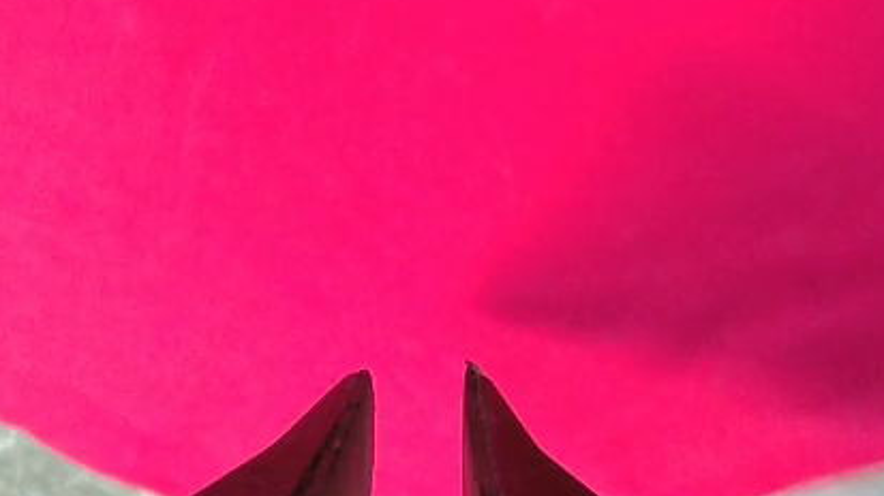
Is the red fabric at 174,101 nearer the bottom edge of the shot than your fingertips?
no
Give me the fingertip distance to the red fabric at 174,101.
roughly 2.6 in
